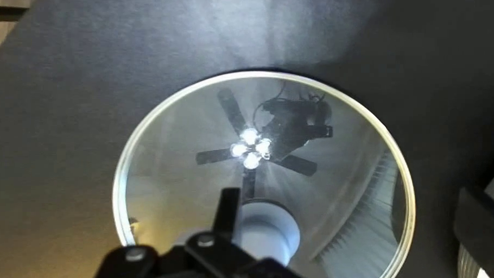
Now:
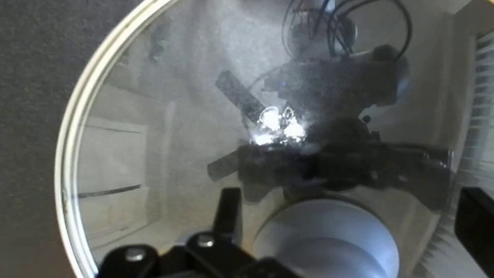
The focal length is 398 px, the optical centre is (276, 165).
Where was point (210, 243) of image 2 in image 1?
on the gripper
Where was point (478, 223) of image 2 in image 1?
on the gripper
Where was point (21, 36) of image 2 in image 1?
[131, 69]
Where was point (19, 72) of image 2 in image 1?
[122, 86]
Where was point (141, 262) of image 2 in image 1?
on the gripper
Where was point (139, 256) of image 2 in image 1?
on the gripper
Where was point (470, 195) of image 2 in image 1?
on the gripper
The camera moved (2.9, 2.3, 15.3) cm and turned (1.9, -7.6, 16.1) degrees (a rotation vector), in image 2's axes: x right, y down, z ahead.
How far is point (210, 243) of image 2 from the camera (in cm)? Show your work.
Match in image 1: it moves with the camera, so can't triangulate
Depth by eye ≈ 11.4 cm
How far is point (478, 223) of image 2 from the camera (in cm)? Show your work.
Match in image 1: it moves with the camera, so can't triangulate
Depth by eye ≈ 14.5 cm
